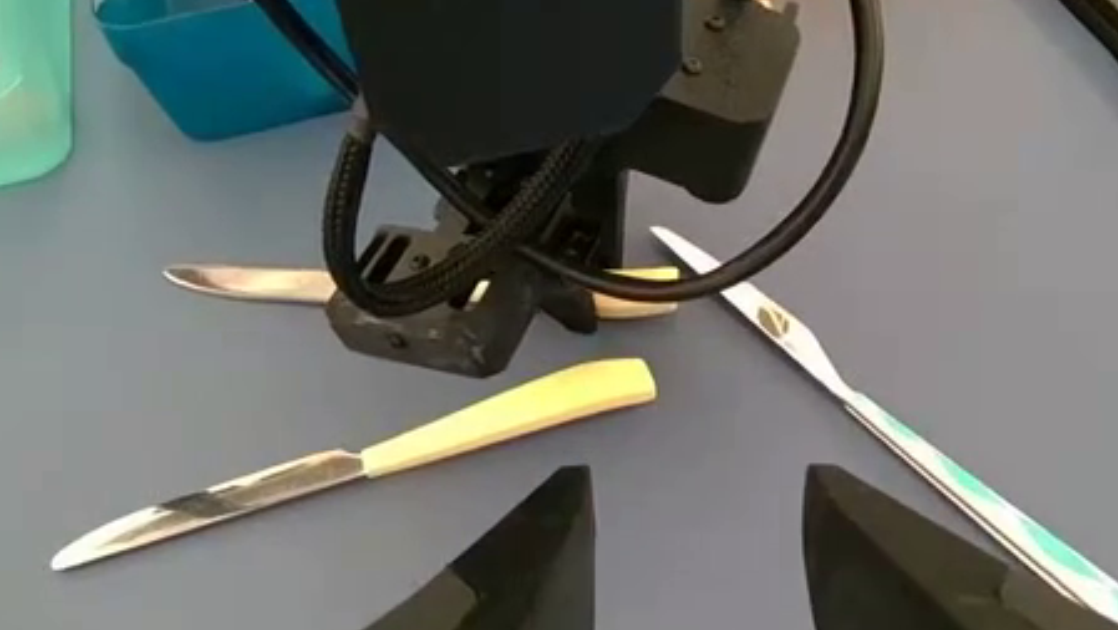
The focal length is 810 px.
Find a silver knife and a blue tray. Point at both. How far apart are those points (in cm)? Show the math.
Silver knife: pixel (596, 389), depth ≈ 29.9 cm
Blue tray: pixel (230, 80), depth ≈ 35.8 cm
Difference in the image plane ≈ 21.4 cm
Depth difference = 35.8 − 29.9 = 5.9 cm
Distance = √(difference in the image plane² + depth difference²) = √(21.4² + 5.9²) = 22.2 cm
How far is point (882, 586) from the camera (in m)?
0.080
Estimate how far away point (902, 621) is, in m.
0.076
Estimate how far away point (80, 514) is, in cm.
28.6
